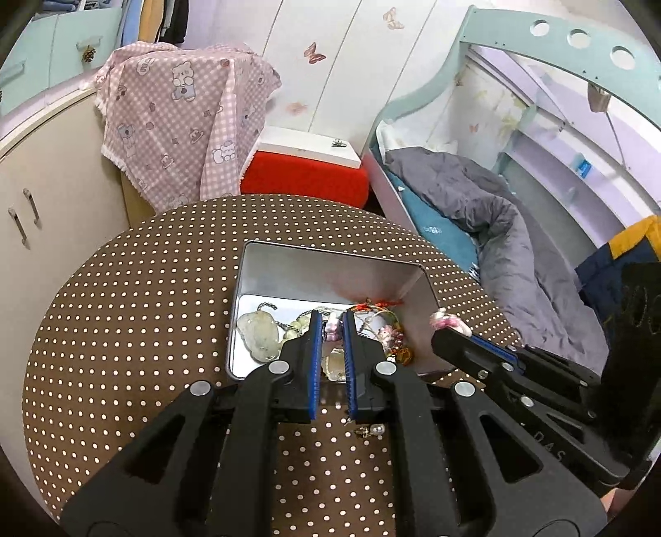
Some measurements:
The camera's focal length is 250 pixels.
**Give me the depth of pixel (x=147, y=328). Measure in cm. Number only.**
15.5

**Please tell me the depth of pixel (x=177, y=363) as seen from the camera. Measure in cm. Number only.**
14.9

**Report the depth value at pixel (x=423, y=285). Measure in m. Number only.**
0.198

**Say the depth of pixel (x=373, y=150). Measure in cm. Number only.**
145.1

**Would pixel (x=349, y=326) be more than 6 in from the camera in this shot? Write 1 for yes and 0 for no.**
0

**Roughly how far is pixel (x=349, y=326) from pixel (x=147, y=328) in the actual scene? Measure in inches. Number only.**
6.3

